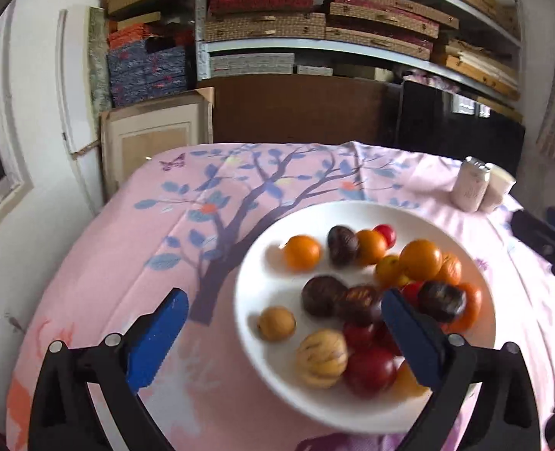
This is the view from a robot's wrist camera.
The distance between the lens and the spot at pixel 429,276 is 16.8 centimetres.
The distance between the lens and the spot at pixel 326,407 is 11.6 centimetres.
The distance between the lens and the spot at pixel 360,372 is 12.2 centimetres.
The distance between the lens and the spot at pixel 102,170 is 106.9 centimetres.
